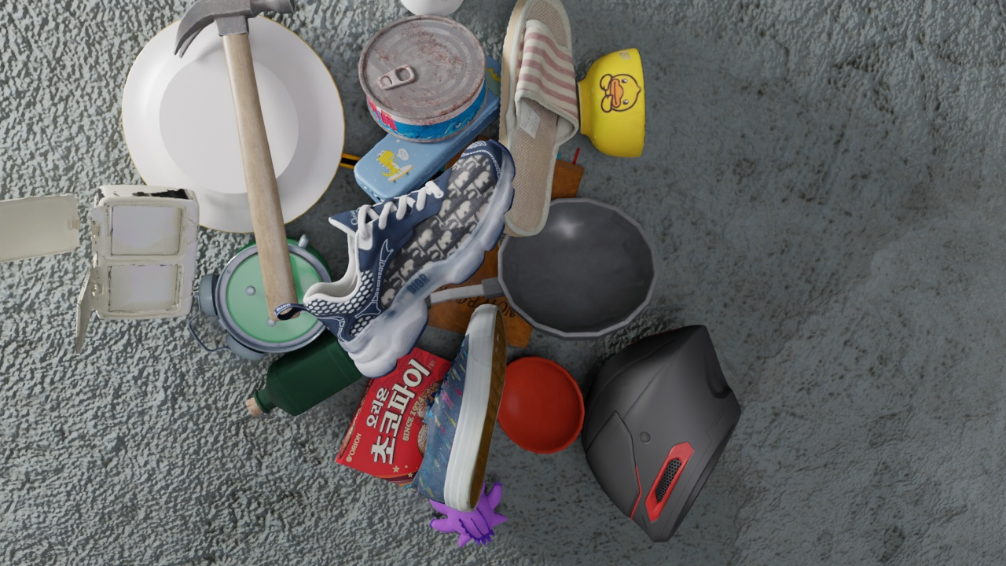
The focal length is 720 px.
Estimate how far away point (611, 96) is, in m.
0.770
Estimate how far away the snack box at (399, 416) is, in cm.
85.1
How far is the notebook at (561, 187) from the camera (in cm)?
85.8
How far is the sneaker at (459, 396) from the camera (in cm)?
82.6
